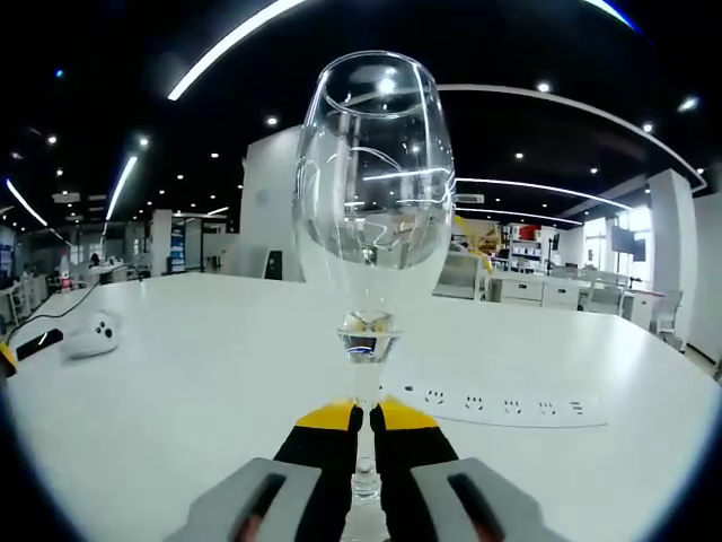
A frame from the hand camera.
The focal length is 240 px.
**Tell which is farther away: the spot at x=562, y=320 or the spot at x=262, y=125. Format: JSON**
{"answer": "spot at x=262, y=125"}

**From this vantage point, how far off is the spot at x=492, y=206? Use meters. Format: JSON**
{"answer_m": 4.06}

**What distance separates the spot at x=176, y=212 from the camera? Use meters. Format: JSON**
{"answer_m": 4.02}

